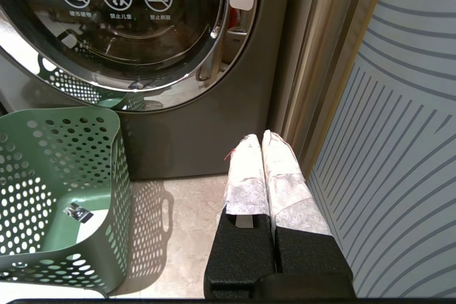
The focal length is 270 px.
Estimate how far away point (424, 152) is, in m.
0.198
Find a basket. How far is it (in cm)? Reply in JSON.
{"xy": [52, 190], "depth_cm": 76.7}
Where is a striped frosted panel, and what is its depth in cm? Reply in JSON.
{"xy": [423, 148], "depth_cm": 19.8}
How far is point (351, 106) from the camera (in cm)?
29.0
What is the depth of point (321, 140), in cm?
36.2
